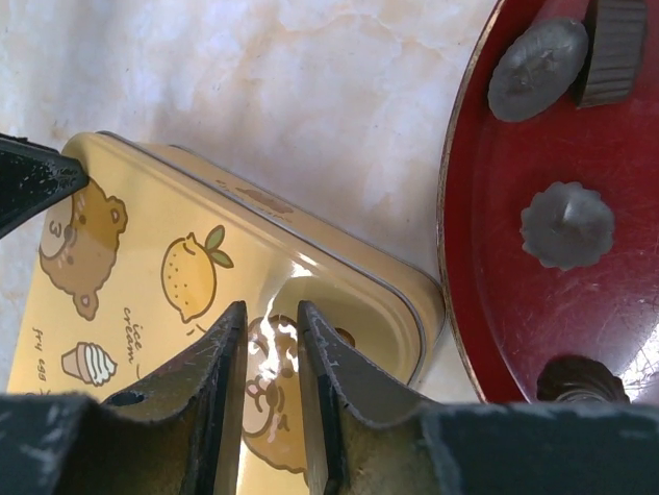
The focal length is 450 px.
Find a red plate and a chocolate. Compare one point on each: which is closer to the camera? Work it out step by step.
Red plate: pixel (630, 312), depth ≈ 16.6 cm
Chocolate: pixel (614, 21), depth ≈ 14.0 cm
Comparison: 14.0 < 16.6
Closer: chocolate
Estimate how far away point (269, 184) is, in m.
0.228
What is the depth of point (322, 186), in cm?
21.6
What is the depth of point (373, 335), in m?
0.144
